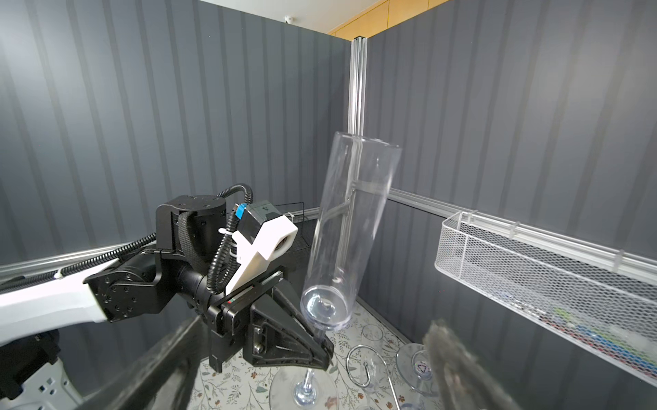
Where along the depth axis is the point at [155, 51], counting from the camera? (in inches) 21.2 inches.
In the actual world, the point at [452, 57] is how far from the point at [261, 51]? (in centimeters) 51.0 centimeters.
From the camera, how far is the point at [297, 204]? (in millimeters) 822 millimeters.
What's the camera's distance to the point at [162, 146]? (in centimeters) 58.5 centimeters.
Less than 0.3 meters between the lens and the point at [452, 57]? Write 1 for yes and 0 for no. 0
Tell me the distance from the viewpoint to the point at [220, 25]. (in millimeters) 594 millimeters.
